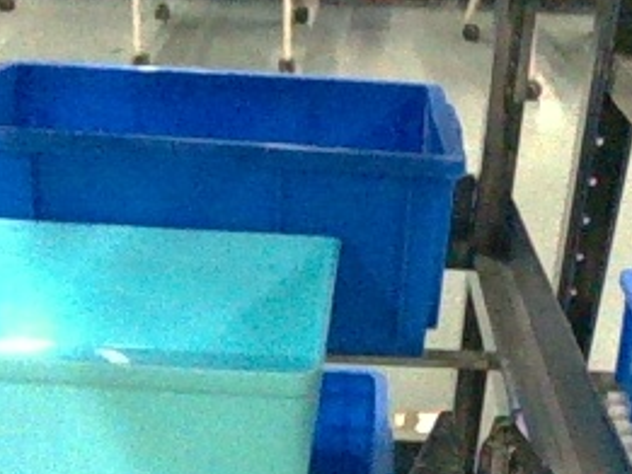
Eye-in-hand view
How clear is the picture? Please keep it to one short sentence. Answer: It is grainy and a bit soft.
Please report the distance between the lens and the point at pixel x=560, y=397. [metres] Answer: 0.703 m from the camera.
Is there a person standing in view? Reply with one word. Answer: No
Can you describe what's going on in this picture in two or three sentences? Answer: Several plastic bins are seen from above, with a turquoise one in front and a large blue one behind it. They sit by a dark metal frame, and the tips of a dark gripper show at the bottom edge. In the background is a pale floor with some thin legs ending in dark casters or feet.
